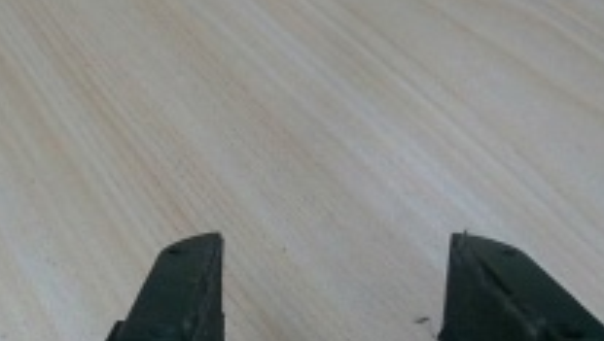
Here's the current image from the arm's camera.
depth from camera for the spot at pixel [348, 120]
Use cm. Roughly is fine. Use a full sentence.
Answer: From the viewpoint of this photo, the spot at pixel [348, 120] is 18 cm away.
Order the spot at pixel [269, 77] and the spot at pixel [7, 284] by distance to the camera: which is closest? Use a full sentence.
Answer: Of the two, the spot at pixel [269, 77] and the spot at pixel [7, 284], the one nearest the camera is the spot at pixel [7, 284].
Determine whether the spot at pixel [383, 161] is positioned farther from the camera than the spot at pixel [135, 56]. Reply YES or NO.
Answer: NO
